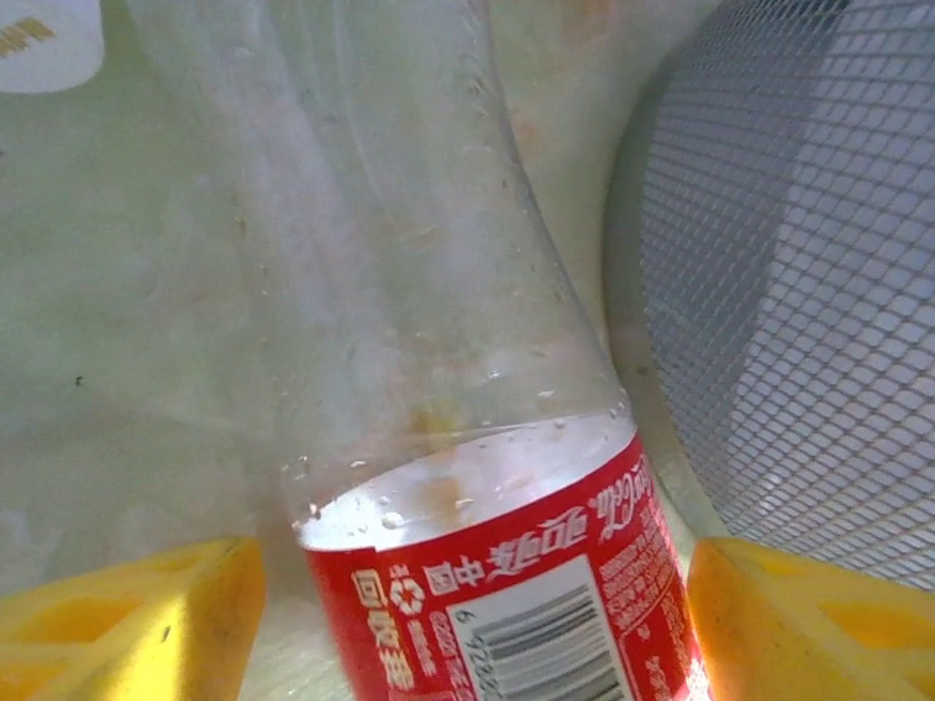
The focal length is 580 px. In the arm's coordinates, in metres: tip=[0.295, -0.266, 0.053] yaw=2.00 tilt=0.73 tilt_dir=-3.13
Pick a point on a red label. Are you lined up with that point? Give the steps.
Red label: at (497, 583)
Where the gripper would land if it went straight down: (474, 529)
Gap right in the picture ~ -0.004 m
Gap up in the picture ~ -0.004 m
Picture right, in the arm's axes = (cos(yaw), sin(yaw)) = (cos(2.00), sin(2.00)) = (-0.416, 0.909)
Picture up, in the arm's axes = (-sin(yaw), cos(yaw)) = (-0.909, -0.416)
Move = gap right * picture right + gap up * picture up = -0.004 * (-0.416, 0.909) + (-0.004) * (-0.909, -0.416) = (0.005, -0.002) m
New position = tip + move = (0.295, -0.266) + (0.005, -0.002) = (0.300, -0.268) m
Distance to move = sqrt(0.005**2 + (-0.002)**2) = 0.005 m
Lined up (within 0.02 m)? 0.005 < 0.02, so yes
